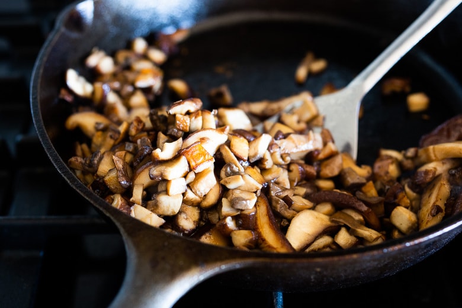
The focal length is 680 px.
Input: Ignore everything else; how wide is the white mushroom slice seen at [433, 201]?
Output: 15 mm
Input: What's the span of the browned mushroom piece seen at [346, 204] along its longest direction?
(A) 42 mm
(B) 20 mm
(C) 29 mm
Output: A
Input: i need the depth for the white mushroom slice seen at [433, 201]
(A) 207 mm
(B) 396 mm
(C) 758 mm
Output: B
